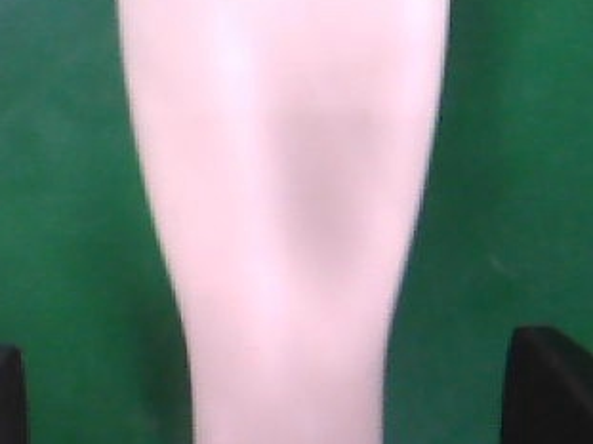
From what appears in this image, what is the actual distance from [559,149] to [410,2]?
8.0 centimetres

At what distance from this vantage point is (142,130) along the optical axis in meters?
0.12

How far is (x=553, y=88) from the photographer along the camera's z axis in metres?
0.18

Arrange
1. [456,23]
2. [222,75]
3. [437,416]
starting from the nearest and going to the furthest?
[222,75] < [456,23] < [437,416]

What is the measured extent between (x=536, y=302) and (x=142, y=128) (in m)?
0.10

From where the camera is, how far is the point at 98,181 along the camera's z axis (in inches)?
6.86

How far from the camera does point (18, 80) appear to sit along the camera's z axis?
16.7cm

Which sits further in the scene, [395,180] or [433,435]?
[433,435]

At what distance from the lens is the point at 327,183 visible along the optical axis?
0.12m

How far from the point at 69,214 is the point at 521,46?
90 mm

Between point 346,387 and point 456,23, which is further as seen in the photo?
point 456,23

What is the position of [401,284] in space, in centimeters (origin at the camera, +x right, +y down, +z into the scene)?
(2.1, 1.2, 18.7)

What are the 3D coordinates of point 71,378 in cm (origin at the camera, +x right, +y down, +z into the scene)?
(-4.4, 3.1, 18.6)

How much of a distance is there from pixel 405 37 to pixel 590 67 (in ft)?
0.25

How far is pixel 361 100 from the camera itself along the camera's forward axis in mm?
115

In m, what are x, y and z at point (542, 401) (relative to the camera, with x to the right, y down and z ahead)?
(0.029, 0.021, 0.114)

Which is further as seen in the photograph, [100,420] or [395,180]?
[100,420]

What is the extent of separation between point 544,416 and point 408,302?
0.08m

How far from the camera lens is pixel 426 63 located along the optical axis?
0.12 meters

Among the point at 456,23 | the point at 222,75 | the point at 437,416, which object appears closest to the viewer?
the point at 222,75

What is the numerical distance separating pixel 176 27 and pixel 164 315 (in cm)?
8.5

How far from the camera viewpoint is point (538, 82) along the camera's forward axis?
0.585ft

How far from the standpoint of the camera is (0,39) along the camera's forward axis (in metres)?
0.16
